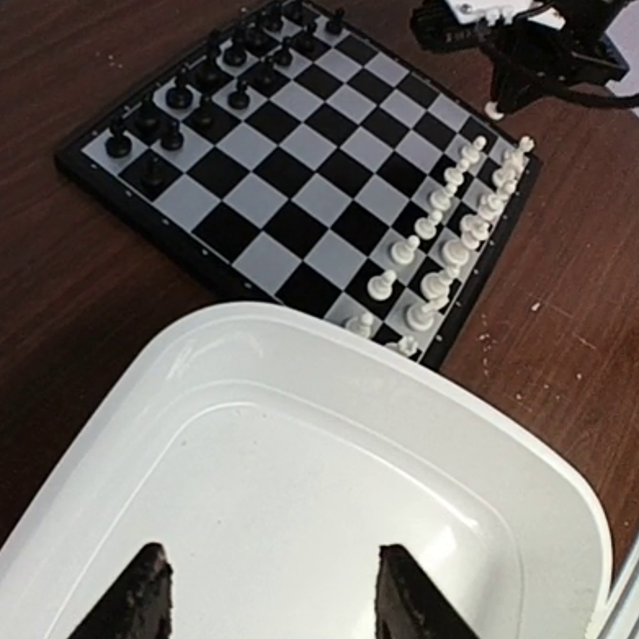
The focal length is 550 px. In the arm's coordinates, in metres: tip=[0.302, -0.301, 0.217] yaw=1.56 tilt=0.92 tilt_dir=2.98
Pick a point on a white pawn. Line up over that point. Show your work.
White pawn: at (379, 286)
Spot straight below the gripper: (202, 555)
Offset right in the image: about 0.101 m
Offset up in the image: about 0.159 m
Image right, in the arm's axes = (cos(yaw), sin(yaw)) = (cos(1.56), sin(1.56)) = (0.011, 1.000)
Image up, in the arm's axes = (-sin(yaw), cos(yaw)) = (-1.000, 0.011)
Move = offset right * image right + offset up * image up = 0.101 * (0.011, 1.000) + 0.159 * (-1.000, 0.011) = (-0.158, 0.103) m
Target = tip + move = (0.302, -0.301) + (-0.158, 0.103) = (0.144, -0.198) m
Length of the move = sqrt((-0.158)^2 + 0.103^2) = 0.189 m
Lined up before the move (within 0.02 m)? 0.189 >= 0.02, so no
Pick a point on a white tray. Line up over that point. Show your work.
White tray: at (267, 445)
Spot straight below the gripper: (202, 555)
Offset right in the image: about 0.034 m
Offset up in the image: about 0.062 m
Image right, in the arm's axes = (cos(yaw), sin(yaw)) = (cos(1.56), sin(1.56)) = (0.011, 1.000)
Image up, in the arm's axes = (-sin(yaw), cos(yaw)) = (-1.000, 0.011)
Move = offset right * image right + offset up * image up = 0.034 * (0.011, 1.000) + 0.062 * (-1.000, 0.011) = (-0.062, 0.035) m
Target = tip + move = (0.302, -0.301) + (-0.062, 0.035) = (0.240, -0.266) m
Length of the move = sqrt((-0.062)^2 + 0.035^2) = 0.071 m
Lined up before the move (within 0.02 m)? 0.071 >= 0.02, so no
